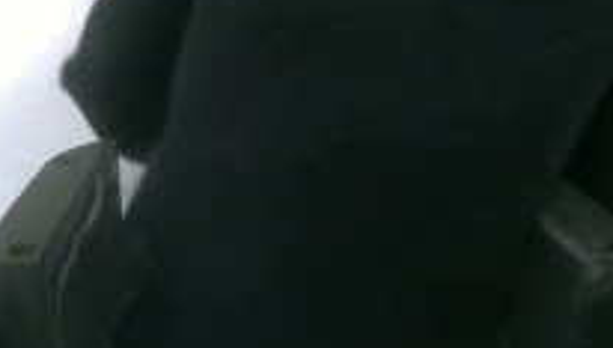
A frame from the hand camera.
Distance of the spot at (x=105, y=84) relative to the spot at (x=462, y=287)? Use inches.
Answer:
~3.2 inches.
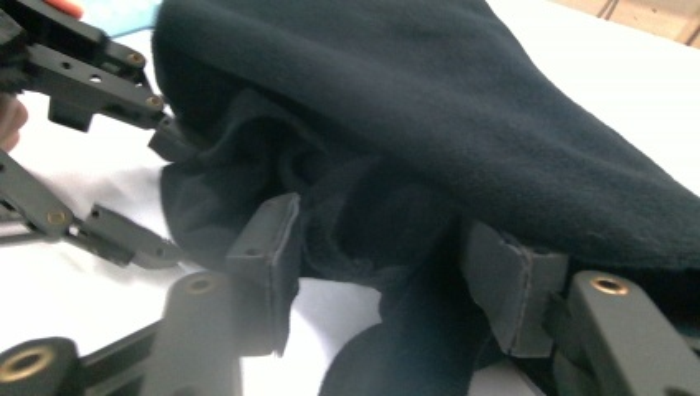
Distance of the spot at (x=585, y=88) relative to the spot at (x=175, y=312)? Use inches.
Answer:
~11.9 inches.
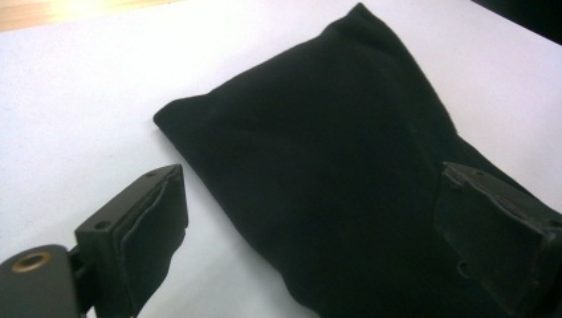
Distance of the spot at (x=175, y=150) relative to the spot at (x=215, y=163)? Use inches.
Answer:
~1.2 inches.
